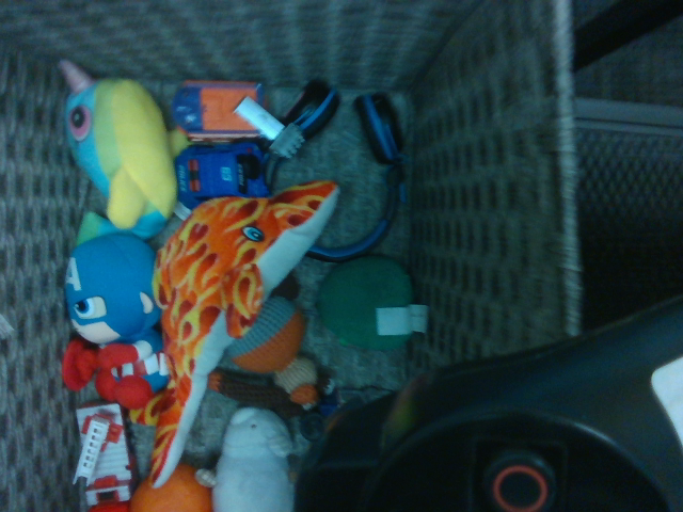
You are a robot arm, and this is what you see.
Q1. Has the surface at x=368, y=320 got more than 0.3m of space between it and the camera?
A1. yes

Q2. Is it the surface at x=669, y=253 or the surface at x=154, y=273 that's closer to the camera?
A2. the surface at x=154, y=273

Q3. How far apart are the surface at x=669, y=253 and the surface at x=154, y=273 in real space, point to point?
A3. about 0.745m

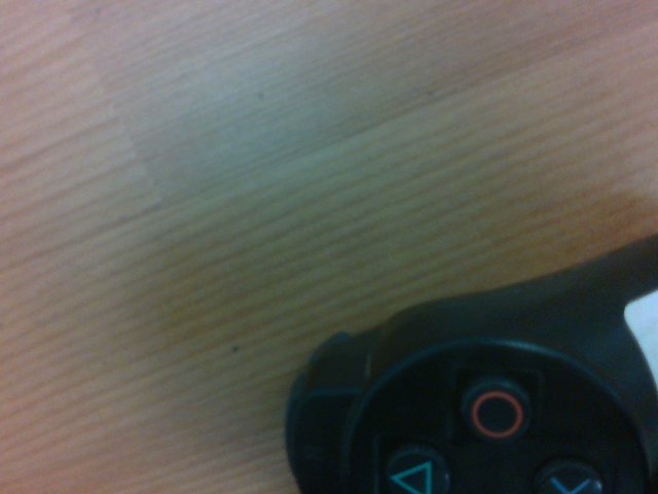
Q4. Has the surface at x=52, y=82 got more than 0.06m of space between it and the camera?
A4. yes

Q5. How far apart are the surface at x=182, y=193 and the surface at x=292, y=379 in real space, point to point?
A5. about 0.052m

